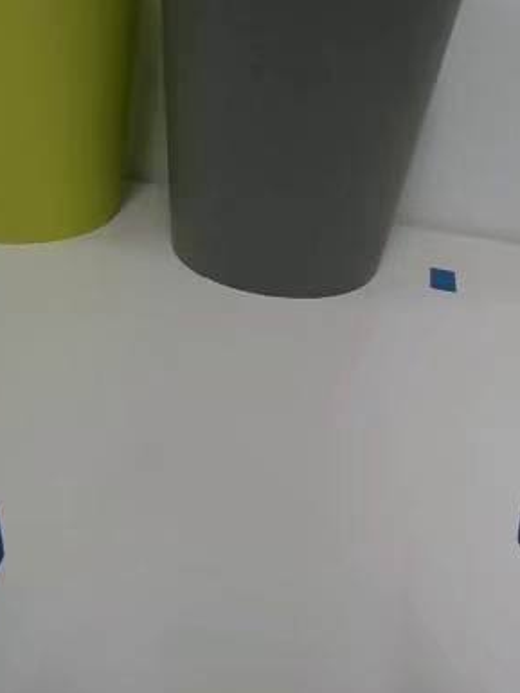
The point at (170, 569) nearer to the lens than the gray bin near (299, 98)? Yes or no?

yes

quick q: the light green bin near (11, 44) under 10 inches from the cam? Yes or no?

no

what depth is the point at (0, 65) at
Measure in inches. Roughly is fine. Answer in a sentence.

The z-distance from the camera to the point at (0, 65) is 17 inches.

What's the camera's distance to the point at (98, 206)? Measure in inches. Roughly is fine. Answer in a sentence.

The photo places the point at (98, 206) at a depth of 21 inches.

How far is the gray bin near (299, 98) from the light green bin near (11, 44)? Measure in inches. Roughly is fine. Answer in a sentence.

The Euclidean distance from the gray bin near (299, 98) to the light green bin near (11, 44) measures 7 inches.

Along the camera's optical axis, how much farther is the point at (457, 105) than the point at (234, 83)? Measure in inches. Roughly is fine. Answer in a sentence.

Seen from the camera, the point at (457, 105) lies further off than the point at (234, 83) by about 6 inches.

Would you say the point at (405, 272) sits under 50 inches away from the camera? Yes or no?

yes

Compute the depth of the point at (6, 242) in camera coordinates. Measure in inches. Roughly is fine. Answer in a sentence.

The z-distance from the camera to the point at (6, 242) is 20 inches.

